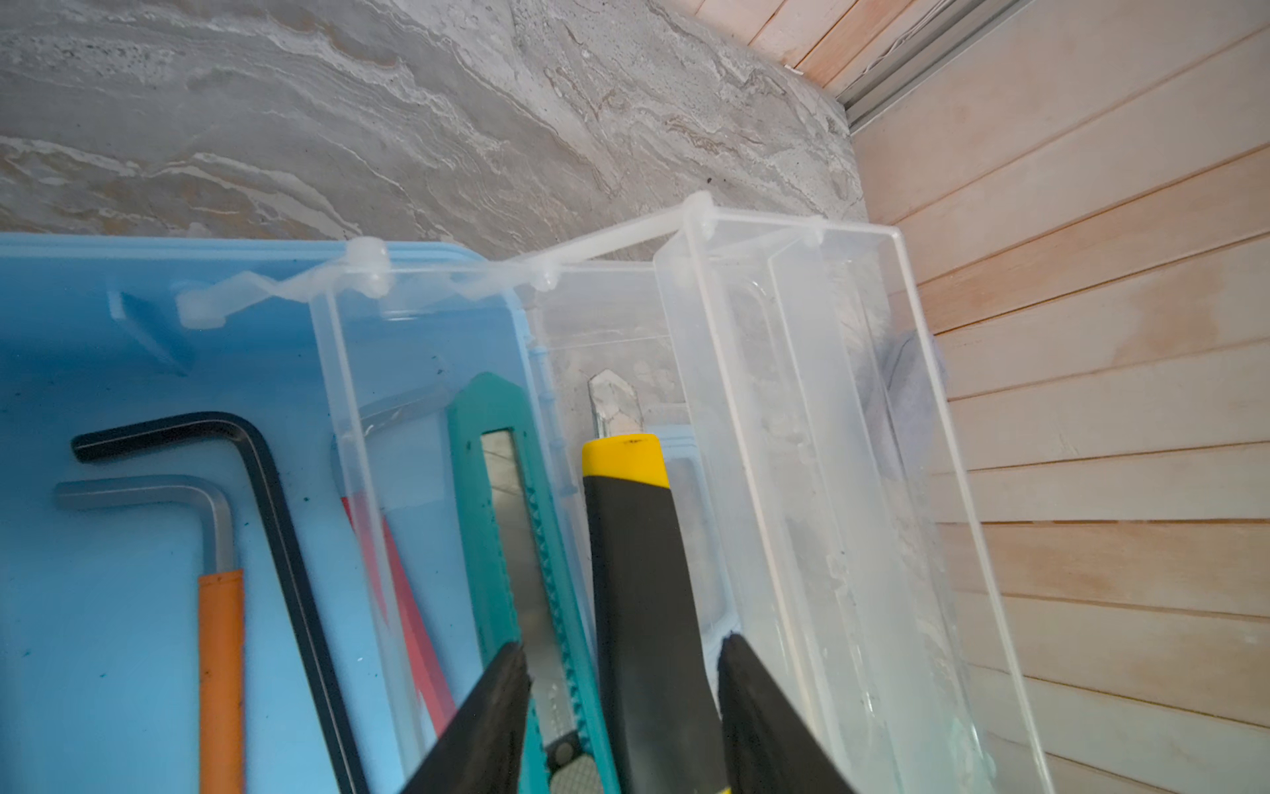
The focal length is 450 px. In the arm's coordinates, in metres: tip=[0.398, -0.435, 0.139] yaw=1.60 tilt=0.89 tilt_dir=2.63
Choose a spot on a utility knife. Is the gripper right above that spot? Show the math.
Utility knife: pixel (632, 536)
Where the gripper would land: (544, 635)
Gap right in the image ≈ 0.025 m
Gap up in the image ≈ 0.024 m
Image right, in the arm's axes = (cos(yaw), sin(yaw)) = (cos(1.60), sin(1.60)) = (-0.029, 1.000)
Image up, in the arm's axes = (-sin(yaw), cos(yaw)) = (-1.000, -0.029)
Move = gap right · image right + gap up · image up = 0.025 · (-0.029, 1.000) + 0.024 · (-1.000, -0.029) = (-0.025, 0.024) m
New position = tip + move = (0.398, -0.435) + (-0.025, 0.024) = (0.373, -0.411) m
Length of the move = √((-0.025)² + 0.024²) = 0.035 m
Lined up (within 0.02 m)? 0.035 ≥ 0.02, so no
